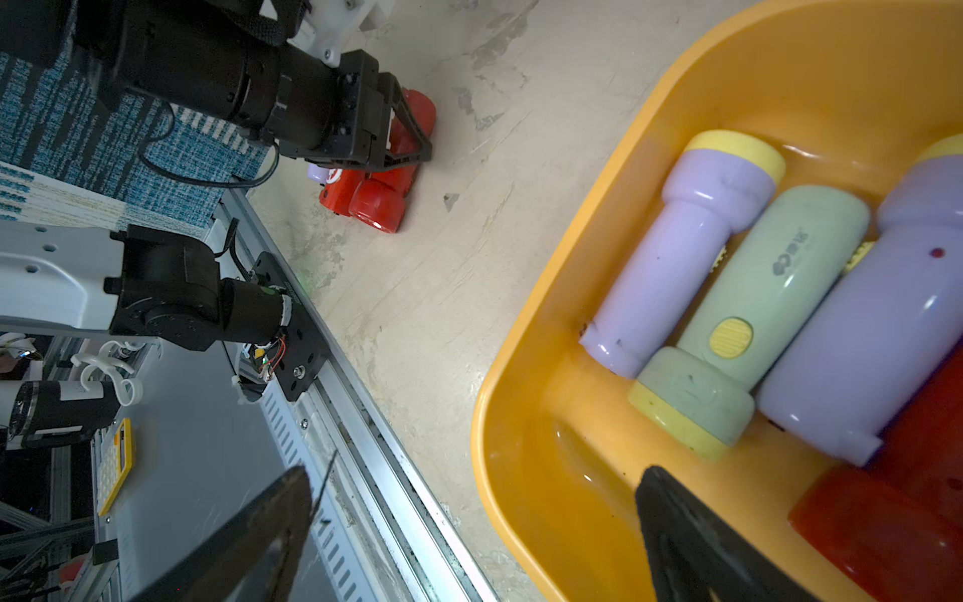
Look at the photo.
Left or right of the gripper: the slim lilac flashlight @ [678, 249]?
right
Relative to the gripper, is the yellow-orange tray @ [525, 312] on the left?
Nope.
Sideways distance, fingertips to the pale green flashlight @ [771, 292], in centimetres? Just the number. Use signs: + is right.
+12.7
Tell me how much farther the gripper must advance to line up with the fat lilac flashlight @ [876, 334]. (in centimetres) Just the number.
4.7
side-to-side offset of the fat lilac flashlight @ [876, 334] from fingertips
(in centimetres) Just the number. Use signs: + is right.
+15.1
